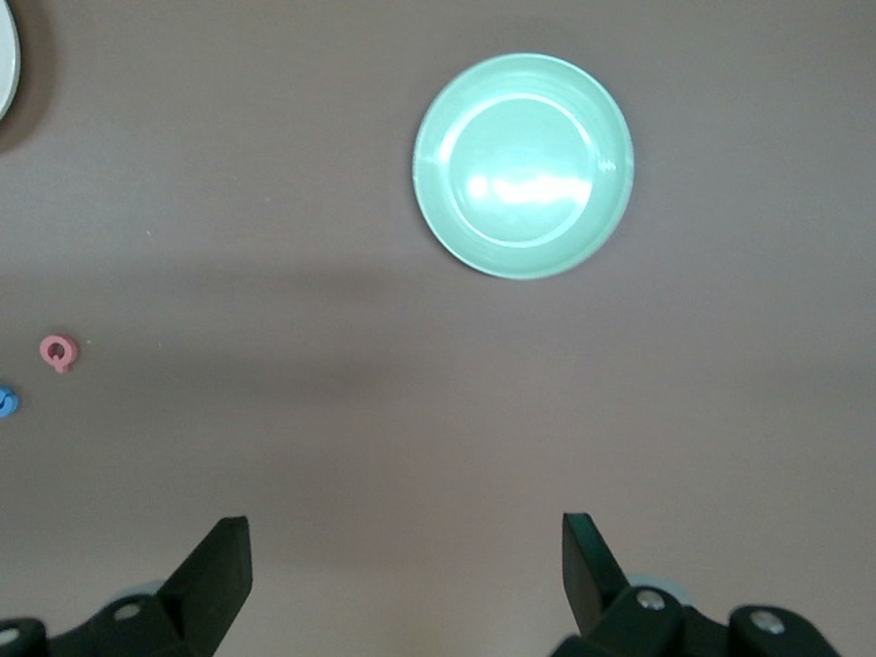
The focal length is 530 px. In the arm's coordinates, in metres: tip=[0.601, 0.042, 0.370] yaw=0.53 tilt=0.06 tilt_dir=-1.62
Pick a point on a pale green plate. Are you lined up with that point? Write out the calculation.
Pale green plate: at (524, 147)
Where the gripper would land: (439, 327)
Error right in the image: about 0.082 m
Error up in the image: about 0.171 m
Image right, in the arm's axes = (cos(yaw), sin(yaw)) = (cos(0.53), sin(0.53)) = (0.863, 0.506)
Image up, in the arm's axes = (-sin(yaw), cos(yaw)) = (-0.506, 0.863)
Move = error right * image right + error up * image up = 0.082 * (0.863, 0.506) + 0.171 * (-0.506, 0.863) = (-0.016, 0.189) m
Goal = tip + move = (0.601, 0.042) + (-0.016, 0.189) = (0.585, 0.231) m
Length of the move = sqrt((-0.016)^2 + 0.189^2) = 0.190 m
Lined up (within 0.02 m)? 0.190 >= 0.02, so no
